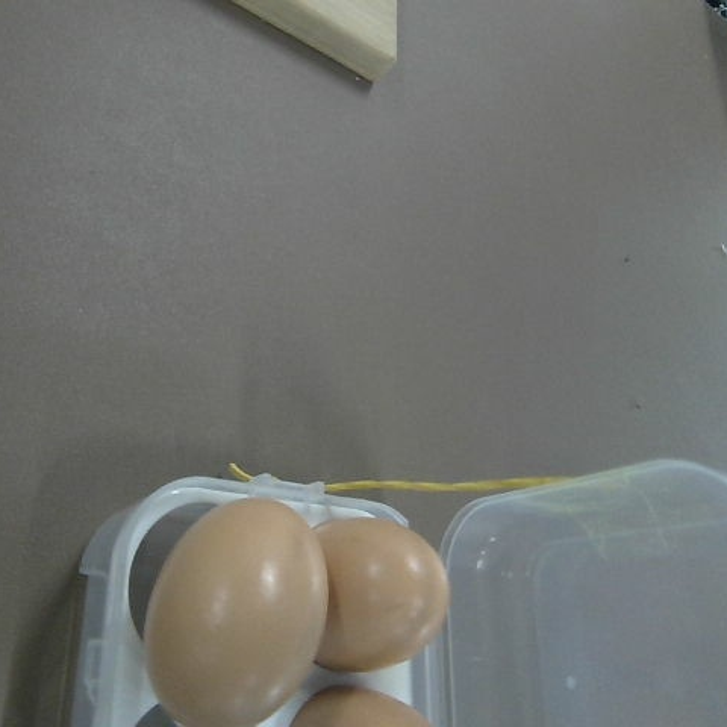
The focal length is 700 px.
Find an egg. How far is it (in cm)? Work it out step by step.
Pixel: (238, 602)
Edge pixels: (147, 612), (324, 612)
Apparent size = 324 − 147 = 177 px
True size ≈ 4.2 cm
Depth = focal length × true size ÷ apparent size = 700 × 4.2 ÷ 177 = 16.6 cm
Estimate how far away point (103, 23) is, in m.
0.261
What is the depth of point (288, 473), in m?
0.251
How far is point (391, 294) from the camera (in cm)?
30.6
